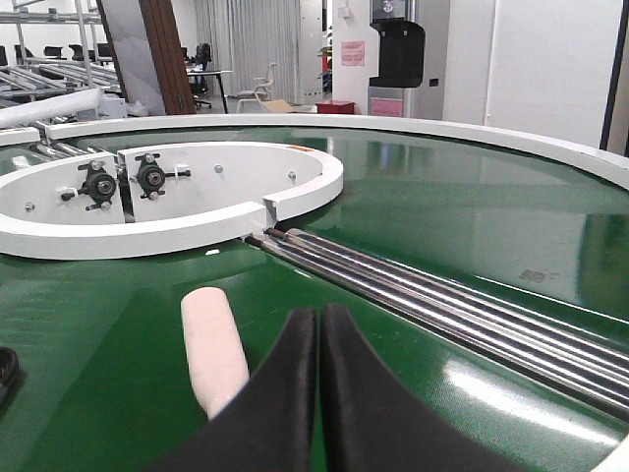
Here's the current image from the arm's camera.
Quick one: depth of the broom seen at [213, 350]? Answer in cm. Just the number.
34.1

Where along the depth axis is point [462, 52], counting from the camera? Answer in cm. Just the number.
346.2

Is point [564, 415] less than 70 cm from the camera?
yep

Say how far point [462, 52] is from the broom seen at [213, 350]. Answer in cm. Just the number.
354.8

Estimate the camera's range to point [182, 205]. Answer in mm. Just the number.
1159

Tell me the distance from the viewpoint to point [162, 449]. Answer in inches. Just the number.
13.0

